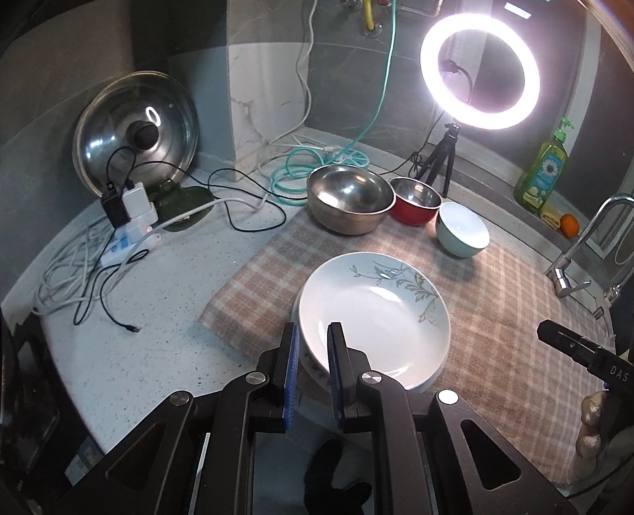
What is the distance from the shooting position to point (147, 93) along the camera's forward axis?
0.38 m

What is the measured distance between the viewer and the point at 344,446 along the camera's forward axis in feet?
0.74

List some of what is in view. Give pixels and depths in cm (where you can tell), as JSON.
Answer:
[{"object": "red bowl", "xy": [415, 201]}, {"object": "steel bowl", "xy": [350, 202], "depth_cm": 42.7}, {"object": "leaf-patterned plate", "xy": [374, 315], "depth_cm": 29.8}]

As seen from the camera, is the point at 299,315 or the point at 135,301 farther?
the point at 135,301

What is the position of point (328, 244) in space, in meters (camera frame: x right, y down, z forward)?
(0.019, -0.021, 0.402)

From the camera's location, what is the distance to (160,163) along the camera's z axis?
46.1cm

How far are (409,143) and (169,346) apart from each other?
68.5cm

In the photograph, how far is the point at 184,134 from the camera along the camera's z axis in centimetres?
50.4

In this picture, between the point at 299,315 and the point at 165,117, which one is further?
the point at 165,117

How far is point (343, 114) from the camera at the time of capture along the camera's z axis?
623 mm

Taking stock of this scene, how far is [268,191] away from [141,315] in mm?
349

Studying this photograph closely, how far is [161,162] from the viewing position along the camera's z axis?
1.510 ft

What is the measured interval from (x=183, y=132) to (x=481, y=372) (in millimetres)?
771

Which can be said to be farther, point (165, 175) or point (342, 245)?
point (165, 175)

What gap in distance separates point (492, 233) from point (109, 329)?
0.84 meters

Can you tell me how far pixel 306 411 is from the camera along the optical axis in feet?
0.83

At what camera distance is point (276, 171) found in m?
0.58

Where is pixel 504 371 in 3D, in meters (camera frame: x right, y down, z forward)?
(0.286, 0.170, 0.270)
